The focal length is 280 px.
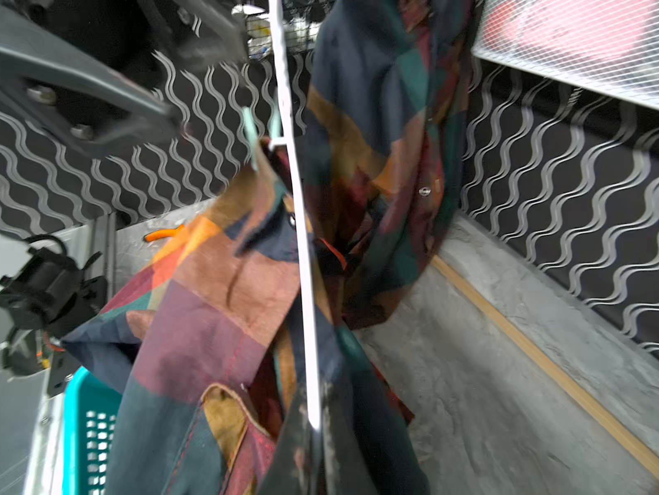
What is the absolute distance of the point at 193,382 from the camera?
0.17 meters

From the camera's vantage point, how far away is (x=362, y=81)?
25.5cm

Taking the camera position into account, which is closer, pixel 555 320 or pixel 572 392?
pixel 572 392

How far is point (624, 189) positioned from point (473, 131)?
254 mm

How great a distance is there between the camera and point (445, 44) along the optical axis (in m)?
0.35

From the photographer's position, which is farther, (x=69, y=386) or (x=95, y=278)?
(x=95, y=278)

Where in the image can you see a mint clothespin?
[251,133]

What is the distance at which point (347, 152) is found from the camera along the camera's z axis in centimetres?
31.4

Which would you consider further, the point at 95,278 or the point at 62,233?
the point at 62,233

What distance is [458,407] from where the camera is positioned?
1.233ft

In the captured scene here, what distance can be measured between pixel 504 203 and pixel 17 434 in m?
0.86

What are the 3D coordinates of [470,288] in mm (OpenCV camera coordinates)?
(246, 66, 494)

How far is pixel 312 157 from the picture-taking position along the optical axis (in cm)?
31.5

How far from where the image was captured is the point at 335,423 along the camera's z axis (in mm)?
69

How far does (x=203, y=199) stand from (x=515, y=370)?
0.76 m

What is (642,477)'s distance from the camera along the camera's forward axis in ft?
1.08

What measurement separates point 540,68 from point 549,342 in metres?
0.35

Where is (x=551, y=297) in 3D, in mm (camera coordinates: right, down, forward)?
(376, 79, 484)
